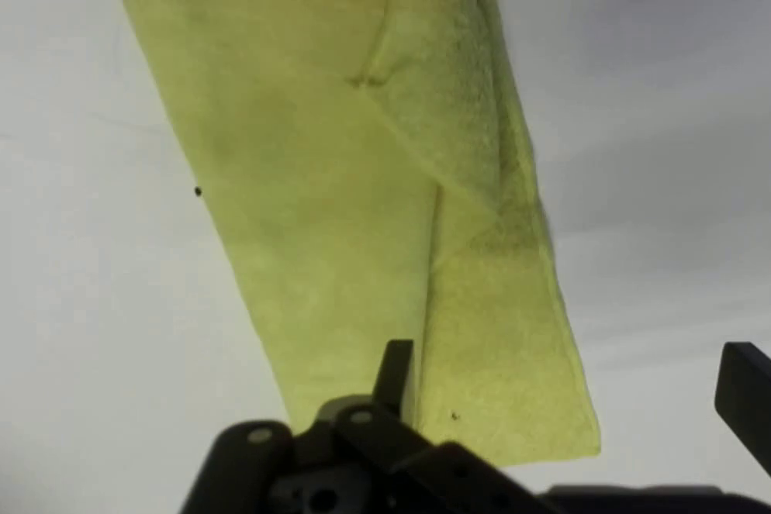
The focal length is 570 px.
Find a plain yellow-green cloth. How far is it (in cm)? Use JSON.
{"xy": [343, 105], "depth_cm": 23.1}
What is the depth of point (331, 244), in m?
0.27
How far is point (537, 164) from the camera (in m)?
0.24
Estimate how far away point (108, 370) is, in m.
0.32
